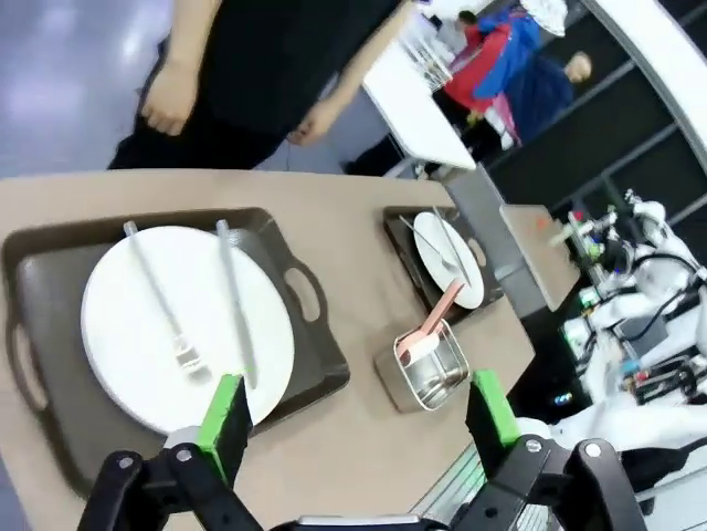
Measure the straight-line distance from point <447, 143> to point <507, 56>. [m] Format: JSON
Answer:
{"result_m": 0.81}
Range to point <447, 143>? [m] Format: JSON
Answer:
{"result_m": 1.51}
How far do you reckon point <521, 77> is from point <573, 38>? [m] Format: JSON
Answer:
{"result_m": 1.99}
